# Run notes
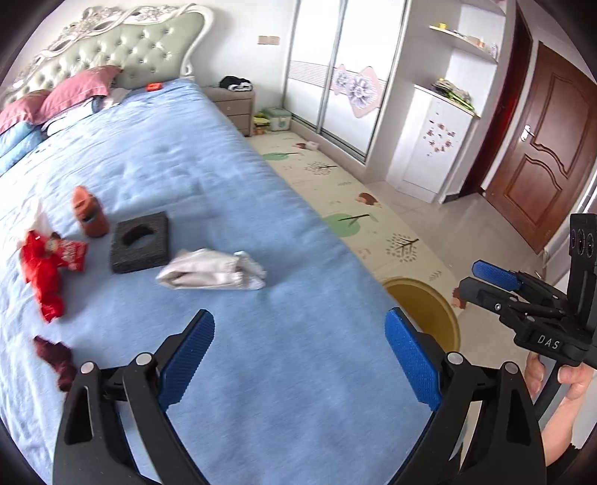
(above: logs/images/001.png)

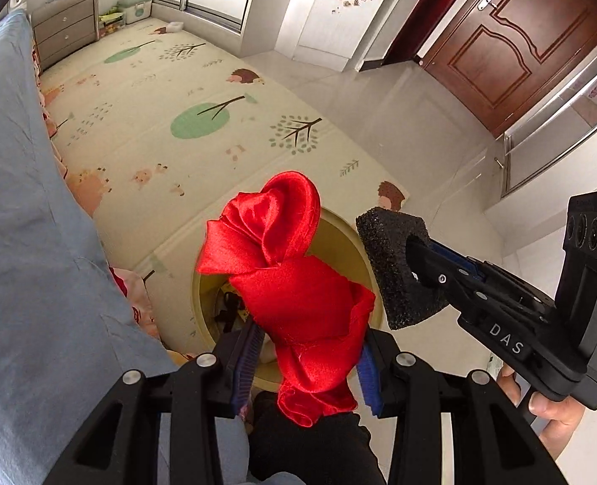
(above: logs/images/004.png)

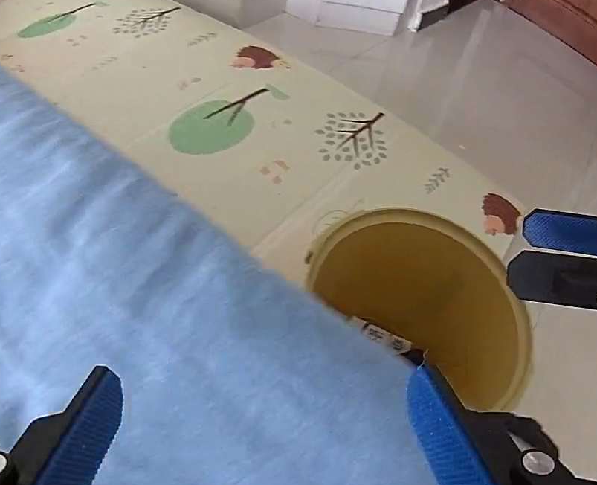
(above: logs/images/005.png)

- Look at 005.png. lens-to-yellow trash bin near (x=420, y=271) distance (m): 0.63
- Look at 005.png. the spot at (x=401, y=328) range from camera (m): 0.73
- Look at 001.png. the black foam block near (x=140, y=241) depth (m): 0.21
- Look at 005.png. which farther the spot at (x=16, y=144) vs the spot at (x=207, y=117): spot at (x=207, y=117)
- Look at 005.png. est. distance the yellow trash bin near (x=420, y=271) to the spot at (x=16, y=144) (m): 0.54
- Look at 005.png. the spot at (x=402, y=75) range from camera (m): 1.32
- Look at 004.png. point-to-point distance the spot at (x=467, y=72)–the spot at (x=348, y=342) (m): 2.35
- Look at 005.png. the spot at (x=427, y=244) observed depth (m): 0.59
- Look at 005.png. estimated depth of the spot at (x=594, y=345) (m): 0.86
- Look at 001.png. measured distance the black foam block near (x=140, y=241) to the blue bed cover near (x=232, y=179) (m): 0.17
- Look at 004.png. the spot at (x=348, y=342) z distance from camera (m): 0.09
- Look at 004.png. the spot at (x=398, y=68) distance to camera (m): 1.46
